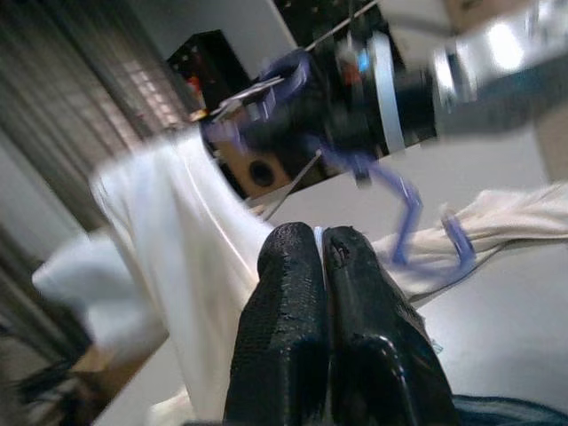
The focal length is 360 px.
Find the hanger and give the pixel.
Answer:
(411, 209)

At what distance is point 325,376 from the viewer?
0.199ft

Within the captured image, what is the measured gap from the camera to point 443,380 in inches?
2.37

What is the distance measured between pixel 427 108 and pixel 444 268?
28.5cm

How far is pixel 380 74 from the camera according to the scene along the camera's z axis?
233 millimetres

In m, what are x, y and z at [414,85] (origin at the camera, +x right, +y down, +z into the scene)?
(0.082, -0.084, 0.231)

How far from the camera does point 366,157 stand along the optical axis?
0.844 feet

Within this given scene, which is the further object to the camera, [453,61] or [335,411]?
[453,61]

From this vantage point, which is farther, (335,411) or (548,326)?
(548,326)

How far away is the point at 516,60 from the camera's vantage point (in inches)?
7.87

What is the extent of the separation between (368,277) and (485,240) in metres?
0.451

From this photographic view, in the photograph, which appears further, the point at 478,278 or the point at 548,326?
the point at 478,278

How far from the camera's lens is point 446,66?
223 mm

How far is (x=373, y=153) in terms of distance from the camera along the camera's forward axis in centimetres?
25.7

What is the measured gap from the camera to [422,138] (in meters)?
0.250

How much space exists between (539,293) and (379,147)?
0.258 m

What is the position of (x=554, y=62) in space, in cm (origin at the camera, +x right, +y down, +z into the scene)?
(14.7, -8.4, 19.5)

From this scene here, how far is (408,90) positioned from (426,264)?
0.991ft
